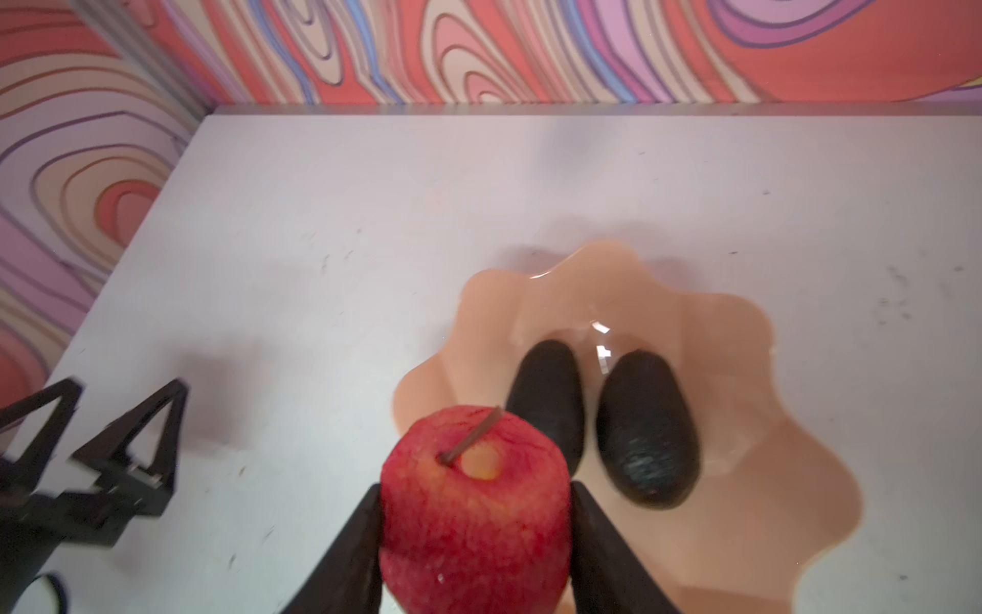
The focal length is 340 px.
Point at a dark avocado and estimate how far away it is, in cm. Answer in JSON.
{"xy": [646, 429], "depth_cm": 20.4}
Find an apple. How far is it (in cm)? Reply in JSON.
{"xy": [475, 531], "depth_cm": 7.1}
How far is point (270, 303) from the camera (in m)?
0.372
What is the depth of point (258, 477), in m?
0.305
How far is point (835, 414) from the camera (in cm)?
23.6
